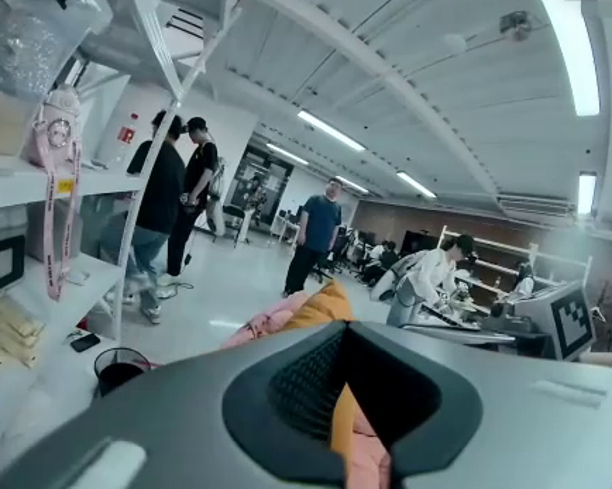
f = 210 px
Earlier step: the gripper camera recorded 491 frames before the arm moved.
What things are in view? In view are a gripper, orange and pink fabric, several people, white shelves, a pink strap, a dark bin, chairs, a black-and-white marker and ceiling lights.
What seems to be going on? A gripper seems to be held near some orange and pink fabric, perhaps to handle it, while people stand or work around the room.
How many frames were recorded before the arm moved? 491 frames
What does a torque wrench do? A torque wrench tightens a bolt or nut to a chosen torque.
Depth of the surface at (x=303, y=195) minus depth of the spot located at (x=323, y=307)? The surface at (x=303, y=195) sits 4.46 m further back.
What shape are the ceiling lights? The ceiling lights are long, thin rectangles.
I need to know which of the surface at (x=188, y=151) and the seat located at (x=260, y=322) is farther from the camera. The surface at (x=188, y=151) is more distant.
